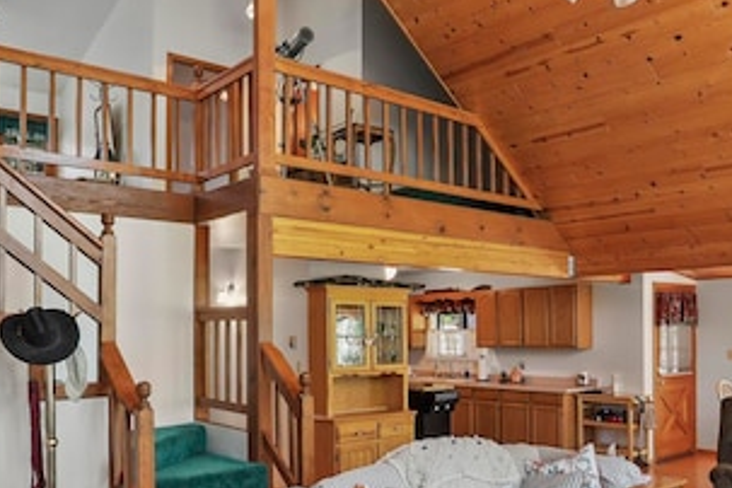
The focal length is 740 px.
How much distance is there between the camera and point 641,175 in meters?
5.66

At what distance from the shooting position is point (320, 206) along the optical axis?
204 inches

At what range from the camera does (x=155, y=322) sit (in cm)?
544

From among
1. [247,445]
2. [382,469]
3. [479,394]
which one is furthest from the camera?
[479,394]

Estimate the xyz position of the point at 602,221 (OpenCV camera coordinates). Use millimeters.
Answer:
(2074, -190, 6315)

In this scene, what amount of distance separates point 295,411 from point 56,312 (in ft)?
4.76

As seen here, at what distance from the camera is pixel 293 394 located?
179 inches

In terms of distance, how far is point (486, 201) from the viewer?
6317 mm

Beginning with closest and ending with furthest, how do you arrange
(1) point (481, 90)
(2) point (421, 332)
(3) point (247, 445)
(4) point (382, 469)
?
(4) point (382, 469) → (3) point (247, 445) → (1) point (481, 90) → (2) point (421, 332)

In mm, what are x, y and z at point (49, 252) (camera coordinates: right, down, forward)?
(-1872, 84, 4717)

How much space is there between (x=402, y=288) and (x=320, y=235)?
206 centimetres

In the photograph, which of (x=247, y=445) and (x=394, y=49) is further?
(x=394, y=49)

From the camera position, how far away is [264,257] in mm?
4838

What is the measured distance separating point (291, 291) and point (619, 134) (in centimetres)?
324

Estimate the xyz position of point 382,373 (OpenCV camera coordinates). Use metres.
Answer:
(0.17, 1.23, 6.88)

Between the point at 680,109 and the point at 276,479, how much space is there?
3670 mm

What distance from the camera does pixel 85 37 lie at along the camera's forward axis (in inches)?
323

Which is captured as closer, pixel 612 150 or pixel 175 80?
pixel 612 150

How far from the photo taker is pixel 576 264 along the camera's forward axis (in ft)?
22.6

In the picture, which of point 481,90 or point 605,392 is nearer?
point 481,90

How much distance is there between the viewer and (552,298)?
8.31 metres

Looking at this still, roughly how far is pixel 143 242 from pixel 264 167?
112 cm

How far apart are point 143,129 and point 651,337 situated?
17.8 feet
